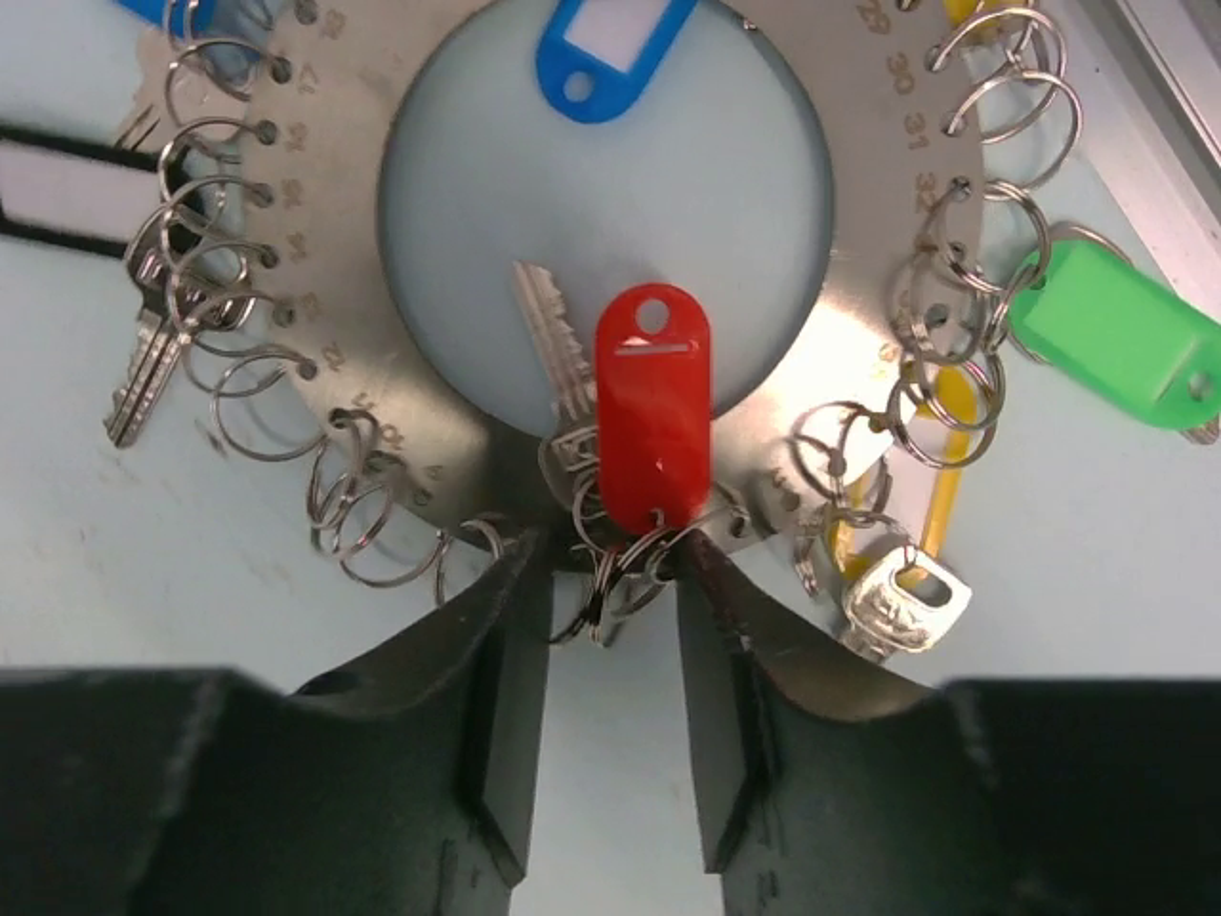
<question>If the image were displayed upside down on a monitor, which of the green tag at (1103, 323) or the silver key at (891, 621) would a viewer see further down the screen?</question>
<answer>the green tag</answer>
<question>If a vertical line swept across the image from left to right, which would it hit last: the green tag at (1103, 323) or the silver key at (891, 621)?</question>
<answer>the green tag</answer>
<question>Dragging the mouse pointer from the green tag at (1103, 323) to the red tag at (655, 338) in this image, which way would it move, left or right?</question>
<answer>left</answer>
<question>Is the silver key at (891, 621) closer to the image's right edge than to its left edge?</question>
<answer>yes</answer>
